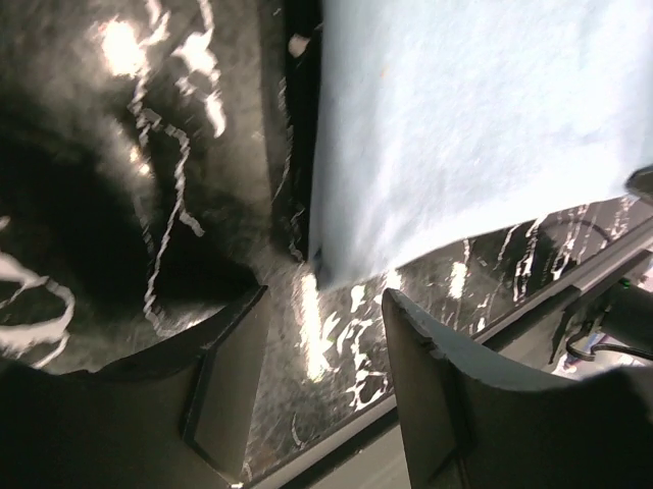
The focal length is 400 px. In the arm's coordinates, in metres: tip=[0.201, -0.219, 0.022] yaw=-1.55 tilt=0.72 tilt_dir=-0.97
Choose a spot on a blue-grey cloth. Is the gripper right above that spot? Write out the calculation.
Blue-grey cloth: at (476, 116)
Spot straight below the gripper: (299, 279)
Error right in the picture ≈ 0.078 m
Error up in the picture ≈ 0.059 m
Picture right, in the arm's axes = (cos(yaw), sin(yaw)) = (cos(-1.55), sin(-1.55)) = (0.021, -1.000)
Picture up, in the arm's axes = (-sin(yaw), cos(yaw)) = (1.000, 0.021)
Move = error right × picture right + error up × picture up = 0.078 × (0.021, -1.000) + 0.059 × (1.000, 0.021) = (0.061, -0.077) m
Goal = tip + move = (0.201, -0.219) + (0.061, -0.077) = (0.262, -0.296) m
Distance to move = √(0.061² + (-0.077)²) = 0.098 m
Lined up (within 0.02 m)? 0.098 ≥ 0.02, so no
